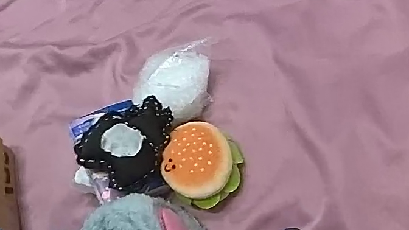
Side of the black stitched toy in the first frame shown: left.
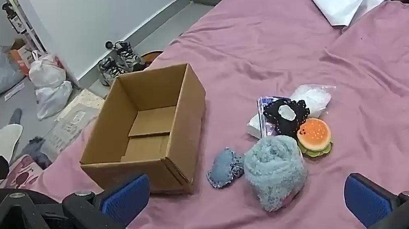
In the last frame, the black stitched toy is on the right.
